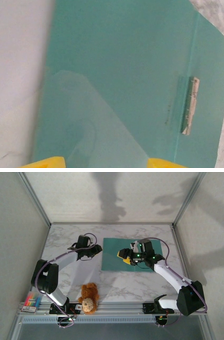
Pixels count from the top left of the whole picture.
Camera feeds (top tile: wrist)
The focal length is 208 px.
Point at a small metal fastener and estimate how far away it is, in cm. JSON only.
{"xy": [190, 107], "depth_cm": 35.4}
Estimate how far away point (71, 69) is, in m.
0.189
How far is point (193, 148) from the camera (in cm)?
40.4
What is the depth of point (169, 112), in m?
0.321
